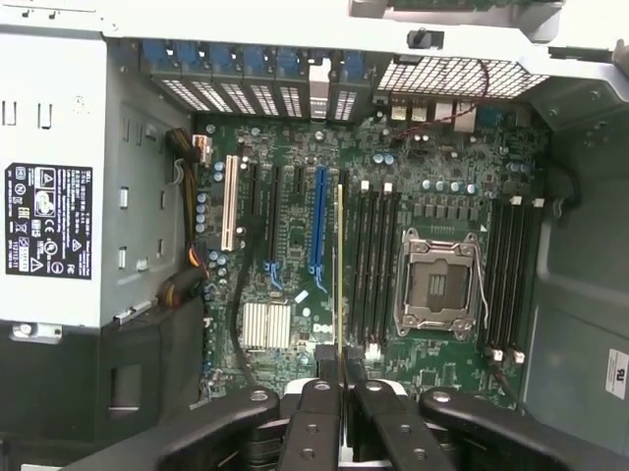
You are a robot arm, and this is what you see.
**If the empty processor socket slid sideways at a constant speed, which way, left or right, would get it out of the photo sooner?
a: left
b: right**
b

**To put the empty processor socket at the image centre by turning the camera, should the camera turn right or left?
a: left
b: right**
b

